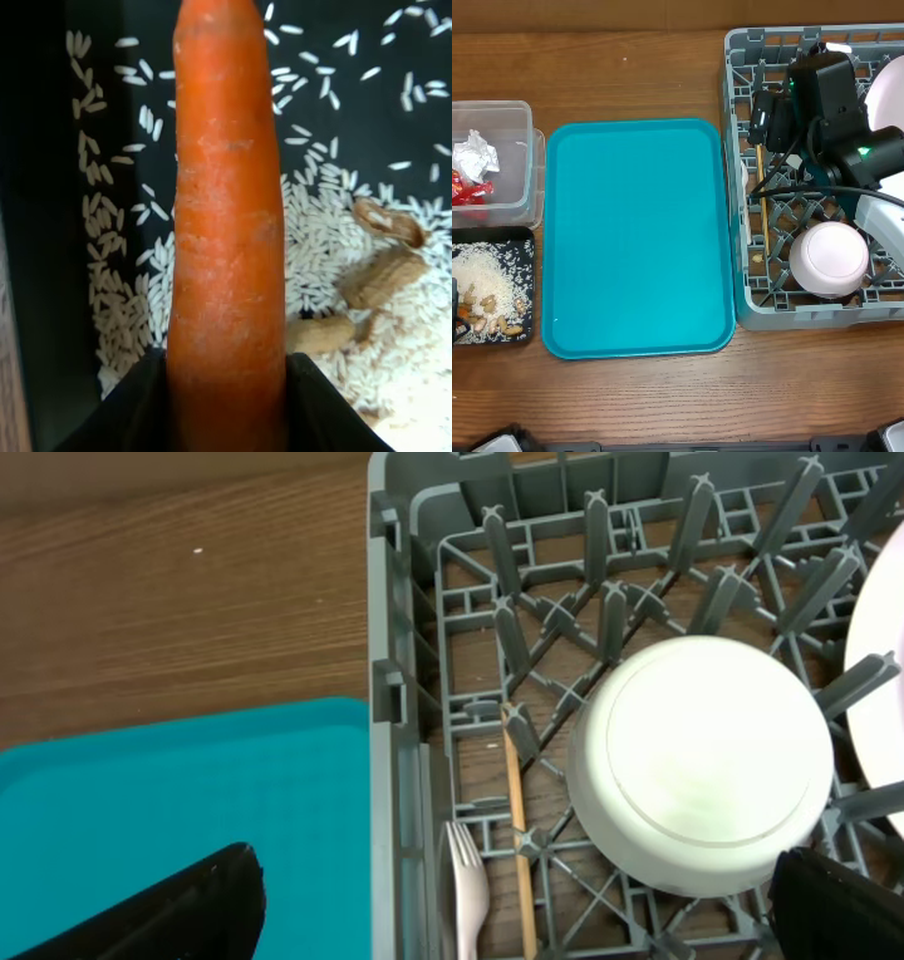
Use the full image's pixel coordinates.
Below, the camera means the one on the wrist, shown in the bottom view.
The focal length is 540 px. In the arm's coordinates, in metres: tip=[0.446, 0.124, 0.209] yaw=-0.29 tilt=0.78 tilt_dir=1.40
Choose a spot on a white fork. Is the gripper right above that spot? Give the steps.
White fork: at (468, 895)
Going straight down, the gripper lands at: (562, 873)
Gap right in the image ~ -0.045 m
Gap up in the image ~ -0.011 m
Image right, in the arm's axes = (cos(yaw), sin(yaw)) = (cos(-0.29), sin(-0.29)) = (0.958, -0.286)
Image up, in the arm's axes = (-sin(yaw), cos(yaw)) = (0.286, 0.958)
Move = gap right * image right + gap up * image up = -0.045 * (0.958, -0.286) + (-0.011) * (0.286, 0.958) = (-0.046, 0.002) m
New position = tip + move = (0.446, 0.124) + (-0.046, 0.002) = (0.400, 0.126) m
Length of the move = sqrt((-0.046)**2 + 0.002**2) = 0.046 m
Lined up (within 0.02 m)? 0.046 >= 0.02, so no
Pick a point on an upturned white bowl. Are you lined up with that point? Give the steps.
Upturned white bowl: at (710, 765)
Going straight down, the gripper lands at: (562, 873)
Gap right in the image ~ 0.063 m
Gap up in the image ~ 0.041 m
Image right, in the arm's axes = (cos(yaw), sin(yaw)) = (cos(-0.29), sin(-0.29)) = (0.958, -0.286)
Image up, in the arm's axes = (-sin(yaw), cos(yaw)) = (0.286, 0.958)
Move = gap right * image right + gap up * image up = 0.063 * (0.958, -0.286) + 0.041 * (0.286, 0.958) = (0.072, 0.021) m
New position = tip + move = (0.446, 0.124) + (0.072, 0.021) = (0.518, 0.145) m
Length of the move = sqrt(0.072**2 + 0.021**2) = 0.075 m
Lined up (within 0.02 m)? 0.075 >= 0.02, so no
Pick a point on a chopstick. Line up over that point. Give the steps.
Chopstick: at (519, 821)
Going straight down, the gripper lands at: (562, 873)
Gap right in the image ~ -0.021 m
Gap up in the image ~ 0.026 m
Image right, in the arm's axes = (cos(yaw), sin(yaw)) = (cos(-0.29), sin(-0.29)) = (0.958, -0.286)
Image up, in the arm's axes = (-sin(yaw), cos(yaw)) = (0.286, 0.958)
Move = gap right * image right + gap up * image up = -0.021 * (0.958, -0.286) + 0.026 * (0.286, 0.958) = (-0.013, 0.031) m
New position = tip + move = (0.446, 0.124) + (-0.013, 0.031) = (0.433, 0.155) m
Length of the move = sqrt((-0.013)**2 + 0.031**2) = 0.034 m
Lined up to begin with (within 0.02 m)? 0.034 >= 0.02, so no
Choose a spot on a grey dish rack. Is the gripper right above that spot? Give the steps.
Grey dish rack: at (398, 629)
Going straight down, the gripper lands at: (562, 873)
Gap right in the image ~ -0.075 m
Gap up in the image ~ 0.112 m
Image right, in the arm's axes = (cos(yaw), sin(yaw)) = (cos(-0.29), sin(-0.29)) = (0.958, -0.286)
Image up, in the arm's axes = (-sin(yaw), cos(yaw)) = (0.286, 0.958)
Move = gap right * image right + gap up * image up = -0.075 * (0.958, -0.286) + 0.112 * (0.286, 0.958) = (-0.040, 0.129) m
New position = tip + move = (0.446, 0.124) + (-0.040, 0.129) = (0.406, 0.253) m
Length of the move = sqrt((-0.040)**2 + 0.129**2) = 0.135 m
Lined up (within 0.02 m)? 0.135 >= 0.02, so no
